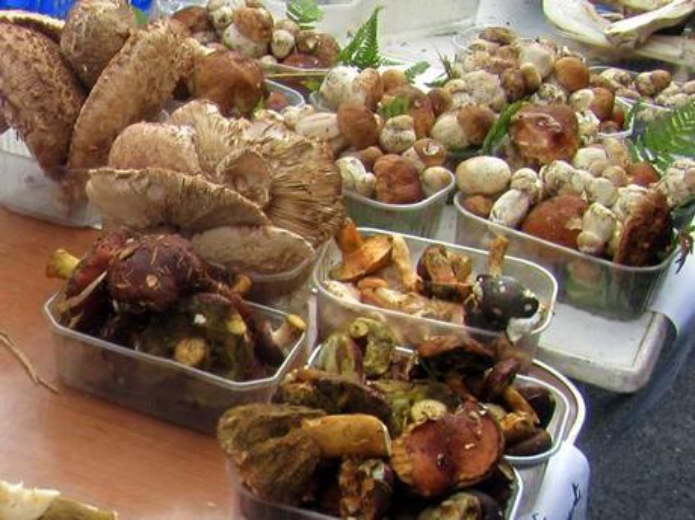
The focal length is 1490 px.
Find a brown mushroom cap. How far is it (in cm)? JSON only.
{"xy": [168, 200], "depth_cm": 113.2}
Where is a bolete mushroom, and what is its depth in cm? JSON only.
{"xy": [360, 253], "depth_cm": 127.3}
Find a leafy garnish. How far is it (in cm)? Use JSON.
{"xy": [364, 46], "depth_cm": 173.2}
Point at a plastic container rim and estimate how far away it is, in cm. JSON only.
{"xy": [171, 362], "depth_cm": 107.6}
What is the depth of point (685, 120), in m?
1.608
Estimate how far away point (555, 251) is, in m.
1.369
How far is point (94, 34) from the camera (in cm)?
128.5
